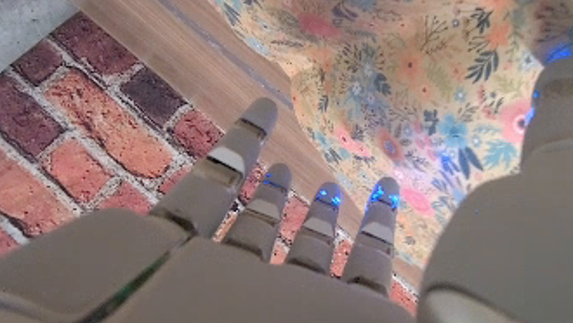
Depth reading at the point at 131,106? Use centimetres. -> Around 61.2 cm.
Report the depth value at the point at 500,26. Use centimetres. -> Around 11.0 cm.
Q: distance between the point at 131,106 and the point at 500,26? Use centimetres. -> Around 58.1 cm.
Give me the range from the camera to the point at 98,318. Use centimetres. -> Around 6.3 cm.
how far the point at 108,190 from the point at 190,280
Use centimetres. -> Around 55.5 cm.
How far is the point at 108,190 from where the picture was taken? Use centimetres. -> Around 57.8 cm.
